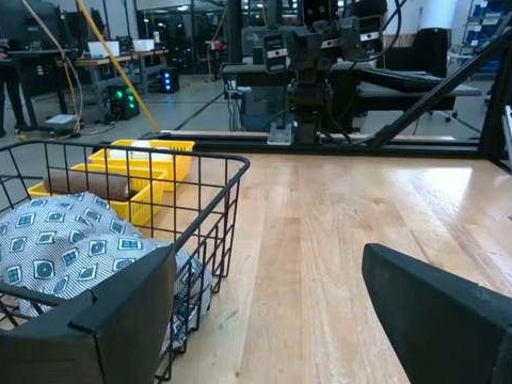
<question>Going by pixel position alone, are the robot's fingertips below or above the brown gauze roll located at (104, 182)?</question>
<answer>below</answer>
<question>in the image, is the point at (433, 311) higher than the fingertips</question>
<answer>no</answer>
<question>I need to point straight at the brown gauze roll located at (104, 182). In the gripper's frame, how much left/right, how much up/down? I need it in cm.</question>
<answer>left by 19 cm, down by 9 cm</answer>
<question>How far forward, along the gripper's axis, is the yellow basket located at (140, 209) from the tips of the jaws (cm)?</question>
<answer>33 cm</answer>
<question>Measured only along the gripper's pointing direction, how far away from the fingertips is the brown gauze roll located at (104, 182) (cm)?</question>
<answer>35 cm</answer>
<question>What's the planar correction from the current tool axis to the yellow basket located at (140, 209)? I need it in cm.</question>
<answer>left by 14 cm, down by 12 cm</answer>
